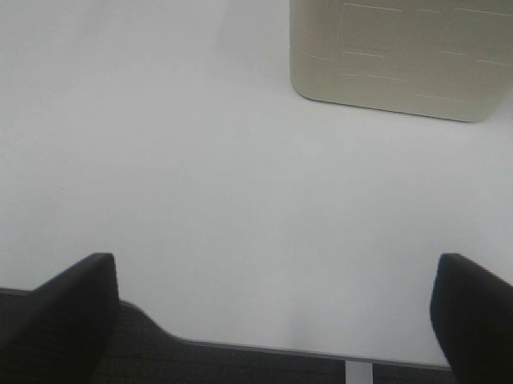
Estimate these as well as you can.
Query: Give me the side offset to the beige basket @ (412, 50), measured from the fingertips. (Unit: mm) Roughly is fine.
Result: right 103
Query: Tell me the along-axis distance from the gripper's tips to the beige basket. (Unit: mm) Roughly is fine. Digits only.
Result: 216
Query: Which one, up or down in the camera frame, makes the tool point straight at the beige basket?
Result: up
